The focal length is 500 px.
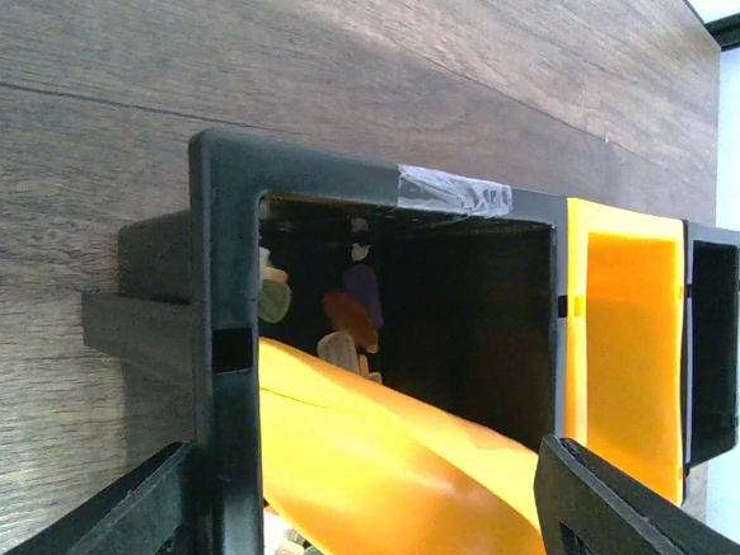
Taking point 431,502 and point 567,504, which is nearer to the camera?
point 567,504

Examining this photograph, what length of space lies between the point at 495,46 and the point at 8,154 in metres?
0.232

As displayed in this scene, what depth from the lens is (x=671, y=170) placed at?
1.523 feet

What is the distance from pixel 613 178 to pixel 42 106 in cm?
36.5

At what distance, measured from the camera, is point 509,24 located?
0.907 ft

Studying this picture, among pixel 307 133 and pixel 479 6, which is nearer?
pixel 307 133

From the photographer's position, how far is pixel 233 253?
0.262ft

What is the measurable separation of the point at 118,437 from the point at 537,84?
0.283 m

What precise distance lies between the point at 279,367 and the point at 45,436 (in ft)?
0.208

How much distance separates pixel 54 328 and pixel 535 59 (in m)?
0.285

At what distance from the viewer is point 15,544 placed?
12.4 centimetres

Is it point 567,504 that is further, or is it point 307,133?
point 307,133

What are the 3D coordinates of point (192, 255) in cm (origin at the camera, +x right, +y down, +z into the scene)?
(-2.8, -0.3, 7.8)

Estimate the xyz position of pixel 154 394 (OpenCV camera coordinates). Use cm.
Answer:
(-6.5, 3.5, 14.8)

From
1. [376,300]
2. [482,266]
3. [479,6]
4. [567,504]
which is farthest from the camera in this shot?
[479,6]

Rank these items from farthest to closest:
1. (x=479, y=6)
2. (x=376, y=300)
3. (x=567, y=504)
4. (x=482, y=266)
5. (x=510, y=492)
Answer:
(x=479, y=6) → (x=376, y=300) → (x=482, y=266) → (x=510, y=492) → (x=567, y=504)

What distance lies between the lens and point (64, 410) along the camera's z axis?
13.2 centimetres

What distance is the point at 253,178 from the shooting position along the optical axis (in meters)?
0.082

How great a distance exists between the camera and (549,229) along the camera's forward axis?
0.495 ft

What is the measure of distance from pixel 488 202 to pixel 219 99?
9.5 centimetres

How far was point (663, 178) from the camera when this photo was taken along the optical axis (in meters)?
0.448

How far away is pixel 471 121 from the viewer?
253mm

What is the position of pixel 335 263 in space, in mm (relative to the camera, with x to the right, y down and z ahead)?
(-13, -5, 189)
